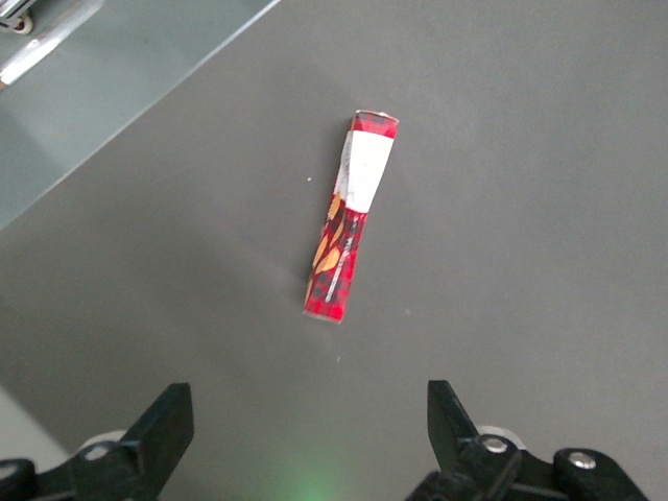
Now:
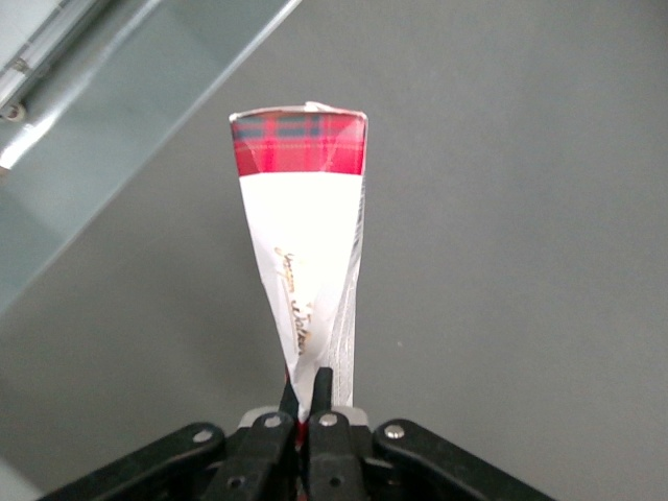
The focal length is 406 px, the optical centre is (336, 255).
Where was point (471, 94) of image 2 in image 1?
[521, 66]
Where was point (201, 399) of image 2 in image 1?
[201, 341]
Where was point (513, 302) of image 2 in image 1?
[525, 284]
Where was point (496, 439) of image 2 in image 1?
[486, 416]
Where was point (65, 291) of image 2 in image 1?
[73, 214]
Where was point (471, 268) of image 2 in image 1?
[490, 246]
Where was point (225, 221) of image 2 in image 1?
[250, 164]
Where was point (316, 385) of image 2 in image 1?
on the gripper
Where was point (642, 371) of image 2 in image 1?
[637, 367]
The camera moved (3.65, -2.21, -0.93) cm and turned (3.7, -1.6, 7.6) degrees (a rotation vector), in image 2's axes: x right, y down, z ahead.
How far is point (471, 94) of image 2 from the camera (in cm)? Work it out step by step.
Match in image 1: (521, 66)
Lens distortion: small
With the camera's turn undone = (521, 66) rotated by (-3.7, 1.6, -7.6) degrees = (505, 72)
Shift in x = 505 − 471 = 34 px
Pixels from centre = 505 − 336 = 169 px
Depth = (focal length × move right − pixels from centre × move ahead) / shift = (406 × 3.65 − 169 × (-0.93)) / 34 = (1481.9 − (-157.17)) / 34 = 1639.07 / 34 = 48.2 cm
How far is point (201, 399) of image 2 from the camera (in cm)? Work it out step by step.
Match in image 1: (201, 341)
Lens distortion: small
With the camera's turn undone = (201, 341) rotated by (-3.7, 1.6, -7.6) degrees = (226, 385)
Shift in x = 226 − 201 = 25 px
Pixels from centre = 226 − 336 = -110 px
Depth = (focal length × move right − pixels from centre × move ahead) / shift = (406 × 3.65 − (-110) × (-0.93)) / 25 = (1481.9 − 102.3) / 25 = 1379.6 / 25 = 55.2 cm
